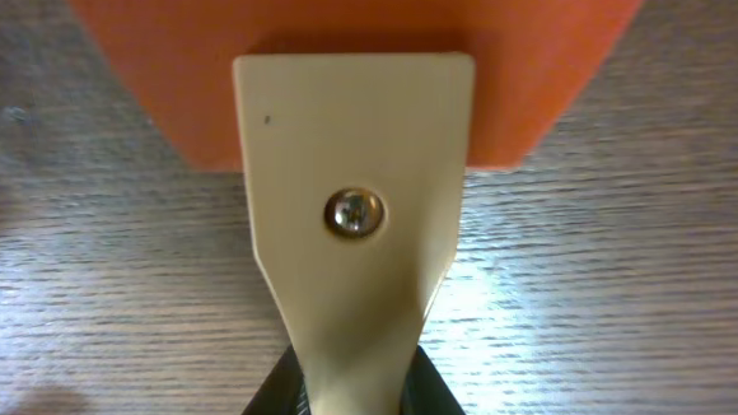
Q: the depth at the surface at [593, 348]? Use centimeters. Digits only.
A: 10.9
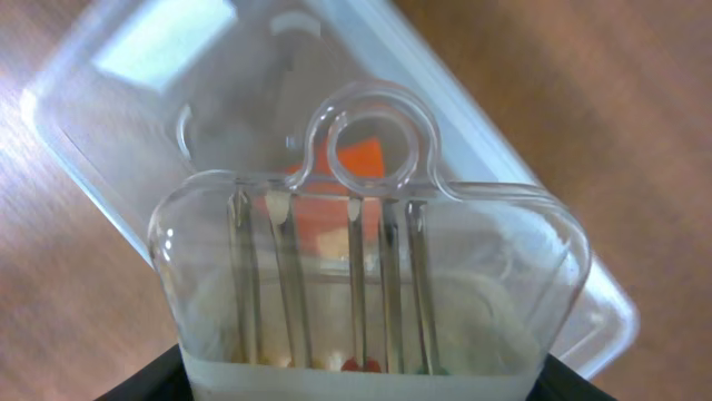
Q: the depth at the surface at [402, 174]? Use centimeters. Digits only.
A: 28.2
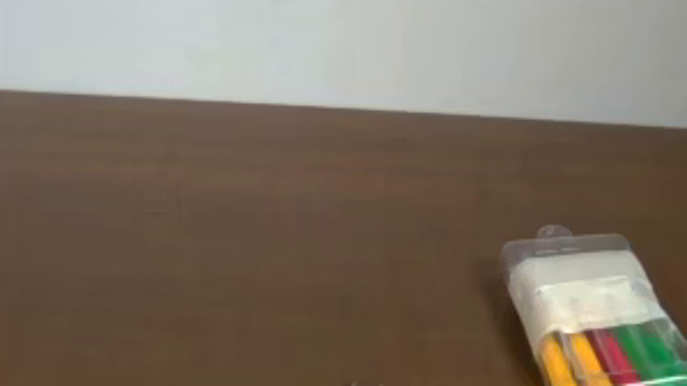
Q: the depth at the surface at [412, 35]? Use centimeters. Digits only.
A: 60.7
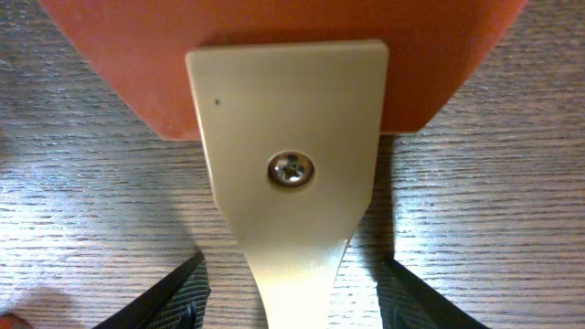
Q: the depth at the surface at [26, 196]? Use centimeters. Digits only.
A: 8.4
